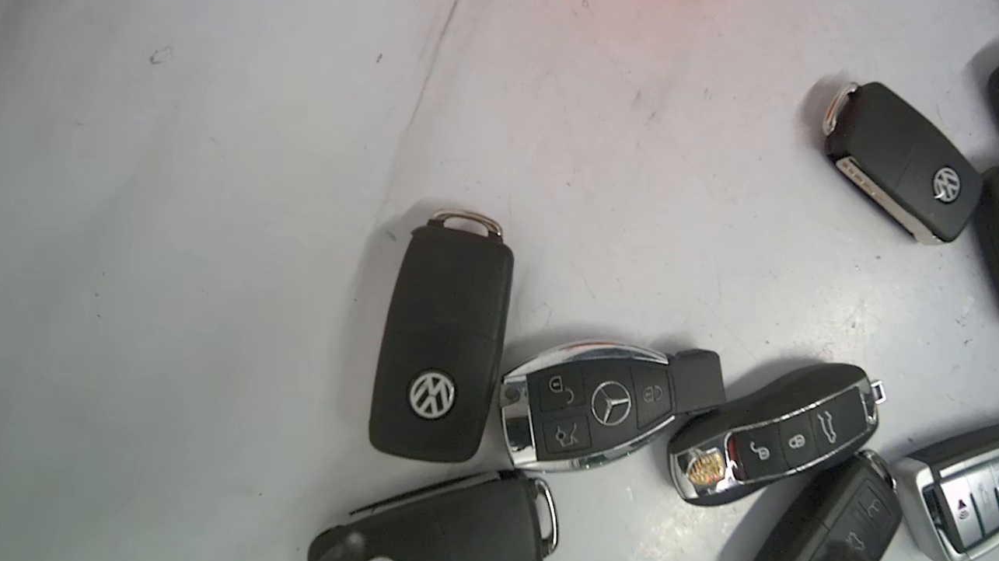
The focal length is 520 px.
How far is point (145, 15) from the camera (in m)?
0.147
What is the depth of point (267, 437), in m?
0.152
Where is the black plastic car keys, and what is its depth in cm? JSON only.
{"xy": [442, 359], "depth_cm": 15.0}
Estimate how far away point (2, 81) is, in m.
0.138
